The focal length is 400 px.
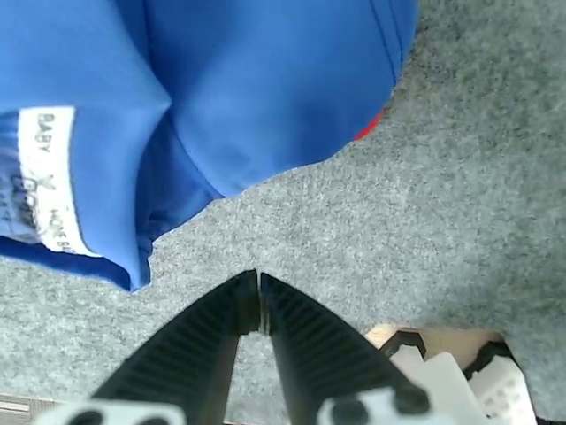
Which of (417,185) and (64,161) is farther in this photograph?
(417,185)

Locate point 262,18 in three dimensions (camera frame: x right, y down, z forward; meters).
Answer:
(-0.006, -0.057, 0.117)

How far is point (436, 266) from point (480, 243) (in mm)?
26

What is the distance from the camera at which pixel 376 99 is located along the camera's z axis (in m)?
0.151

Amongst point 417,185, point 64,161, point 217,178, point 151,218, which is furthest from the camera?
point 417,185

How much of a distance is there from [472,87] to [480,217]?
2.60 inches

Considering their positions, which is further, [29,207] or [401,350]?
[401,350]

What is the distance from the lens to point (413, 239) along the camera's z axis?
21.2 cm

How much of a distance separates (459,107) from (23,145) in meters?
0.178

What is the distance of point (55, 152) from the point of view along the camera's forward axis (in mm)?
94

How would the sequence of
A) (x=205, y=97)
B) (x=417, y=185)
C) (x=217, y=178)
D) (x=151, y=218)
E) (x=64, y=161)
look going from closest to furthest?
(x=64, y=161)
(x=205, y=97)
(x=217, y=178)
(x=151, y=218)
(x=417, y=185)

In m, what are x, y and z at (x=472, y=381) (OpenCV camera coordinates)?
(0.115, 0.101, 0.240)

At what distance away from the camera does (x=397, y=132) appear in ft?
0.639

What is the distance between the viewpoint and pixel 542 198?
0.671 feet

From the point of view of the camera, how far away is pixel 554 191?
203 mm

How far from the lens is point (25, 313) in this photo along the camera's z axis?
0.236m

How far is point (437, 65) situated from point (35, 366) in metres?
0.285

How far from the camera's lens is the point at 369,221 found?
21.0 cm

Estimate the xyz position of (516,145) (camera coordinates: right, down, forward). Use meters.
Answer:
(0.115, -0.033, 0.196)

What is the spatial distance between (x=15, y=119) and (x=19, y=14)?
0.090ft

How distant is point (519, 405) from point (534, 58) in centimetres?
18.6

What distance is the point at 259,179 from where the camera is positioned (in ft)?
0.542

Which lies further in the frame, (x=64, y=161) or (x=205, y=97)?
(x=205, y=97)
